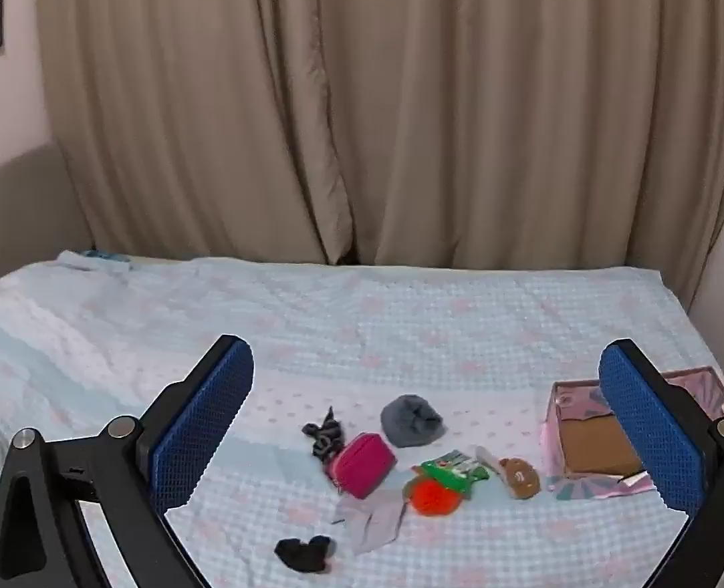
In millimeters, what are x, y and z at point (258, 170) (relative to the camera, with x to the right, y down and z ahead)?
(-275, -310, 1014)

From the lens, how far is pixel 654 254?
0.97 meters

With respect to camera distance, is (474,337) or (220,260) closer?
(474,337)

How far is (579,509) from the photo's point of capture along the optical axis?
0.53 meters

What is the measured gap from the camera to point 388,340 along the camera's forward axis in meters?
0.96

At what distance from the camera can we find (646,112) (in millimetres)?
731

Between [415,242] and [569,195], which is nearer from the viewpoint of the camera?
[569,195]

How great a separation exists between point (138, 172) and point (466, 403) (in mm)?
1130

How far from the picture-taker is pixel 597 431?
0.59m

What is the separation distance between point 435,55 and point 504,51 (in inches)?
6.11

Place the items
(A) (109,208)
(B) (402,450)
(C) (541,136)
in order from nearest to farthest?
(B) (402,450) < (C) (541,136) < (A) (109,208)

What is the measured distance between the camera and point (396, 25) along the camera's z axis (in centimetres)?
78.8

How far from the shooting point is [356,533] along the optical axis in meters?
0.58

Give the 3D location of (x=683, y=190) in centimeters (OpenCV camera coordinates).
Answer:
(84.6, -24.9, 82.6)

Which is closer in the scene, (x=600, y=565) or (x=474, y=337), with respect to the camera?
(x=600, y=565)

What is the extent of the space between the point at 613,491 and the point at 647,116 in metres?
0.83

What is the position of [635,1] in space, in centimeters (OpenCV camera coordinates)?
(58.2, -63.0, 58.0)

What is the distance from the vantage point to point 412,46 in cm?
77.1

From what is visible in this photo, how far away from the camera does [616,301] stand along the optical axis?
2.909 feet

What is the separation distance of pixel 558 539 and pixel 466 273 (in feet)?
2.34

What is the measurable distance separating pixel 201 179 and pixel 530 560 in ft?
3.81

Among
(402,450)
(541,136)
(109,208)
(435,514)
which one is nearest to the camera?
(435,514)
